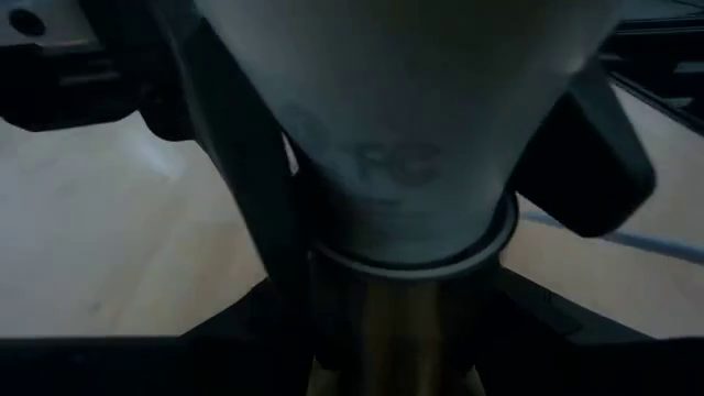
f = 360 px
the spot at pixel (118, 26) observed depth:
0.077 m.
true distance the spot at pixel (118, 26) to the spot at pixel (189, 309):
0.123 m.
the spot at pixel (119, 232) → the spot at pixel (618, 308) length:
0.257 m.
farther object (the spot at pixel (618, 308) | the spot at pixel (448, 283)):
The spot at pixel (618, 308).
depth of the spot at pixel (119, 232):
0.205 m.
the spot at pixel (127, 238) camera distance:
0.201 m.
depth reading for the spot at pixel (205, 298):
0.166 m.
